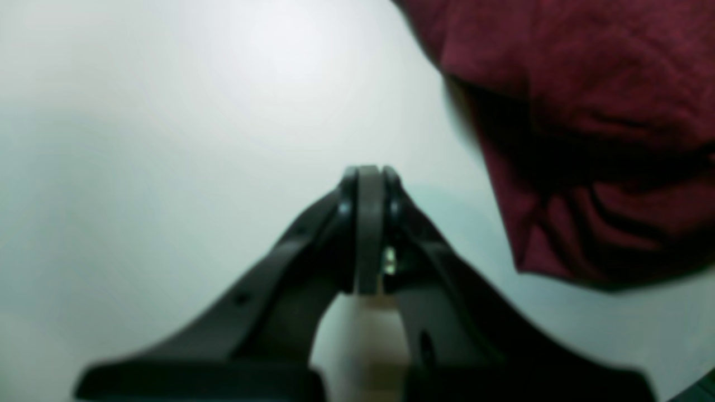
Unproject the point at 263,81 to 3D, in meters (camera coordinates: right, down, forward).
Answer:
(-0.041, -0.051, 0.124)

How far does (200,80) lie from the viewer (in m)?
0.126

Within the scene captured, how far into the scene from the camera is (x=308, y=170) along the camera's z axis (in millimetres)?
126

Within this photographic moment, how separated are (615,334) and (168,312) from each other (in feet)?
0.642

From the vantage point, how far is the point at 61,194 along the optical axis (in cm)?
13.4

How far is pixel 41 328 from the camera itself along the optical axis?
0.462ft

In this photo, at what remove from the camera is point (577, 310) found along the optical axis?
12.8 cm

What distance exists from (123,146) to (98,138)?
0.012m

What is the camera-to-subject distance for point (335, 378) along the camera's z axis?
13.3cm

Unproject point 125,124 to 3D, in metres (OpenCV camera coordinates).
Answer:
(-0.102, -0.034, 0.129)

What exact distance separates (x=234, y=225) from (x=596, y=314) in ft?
0.520

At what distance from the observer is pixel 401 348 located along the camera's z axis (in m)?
0.128

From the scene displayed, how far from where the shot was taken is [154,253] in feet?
0.438

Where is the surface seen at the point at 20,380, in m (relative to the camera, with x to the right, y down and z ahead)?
(-0.169, 0.087, 0.144)

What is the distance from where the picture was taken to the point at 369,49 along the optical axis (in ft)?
0.401

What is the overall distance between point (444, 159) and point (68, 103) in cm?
16.4

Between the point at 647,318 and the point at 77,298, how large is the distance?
0.830 feet
